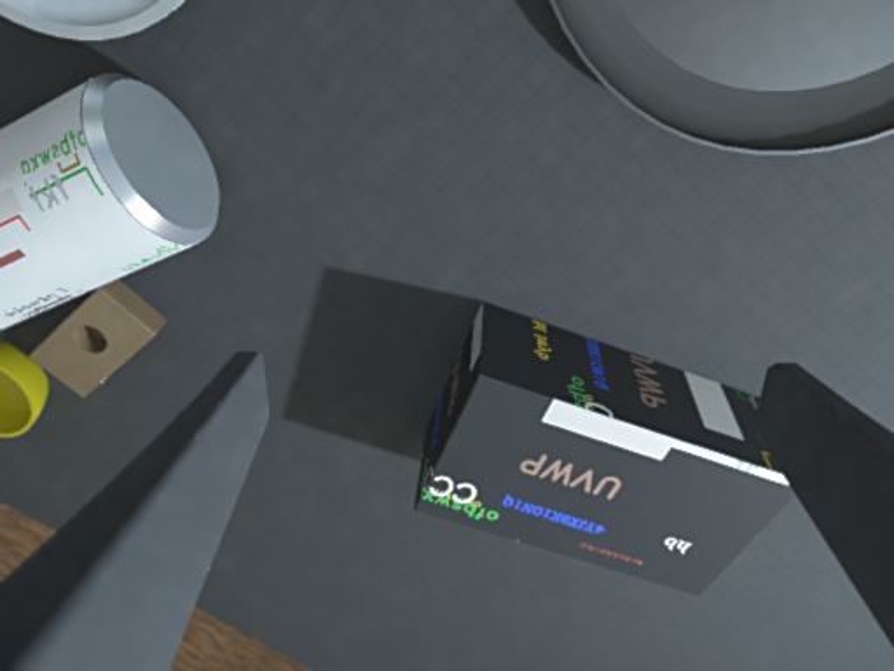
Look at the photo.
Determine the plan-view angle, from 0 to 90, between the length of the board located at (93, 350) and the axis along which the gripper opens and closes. 41°
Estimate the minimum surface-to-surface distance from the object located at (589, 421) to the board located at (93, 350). 140 millimeters
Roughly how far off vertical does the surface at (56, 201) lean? 80°
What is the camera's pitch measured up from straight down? 33°
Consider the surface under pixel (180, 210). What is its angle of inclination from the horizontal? 90°
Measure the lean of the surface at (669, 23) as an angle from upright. 90°
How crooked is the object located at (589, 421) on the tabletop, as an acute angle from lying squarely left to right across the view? 19°
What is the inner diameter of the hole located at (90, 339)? 16 millimeters
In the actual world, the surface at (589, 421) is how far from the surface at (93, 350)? 240 millimeters
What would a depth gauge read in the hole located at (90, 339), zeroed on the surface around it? 12 millimeters
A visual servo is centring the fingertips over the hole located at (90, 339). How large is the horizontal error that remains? 222 millimeters
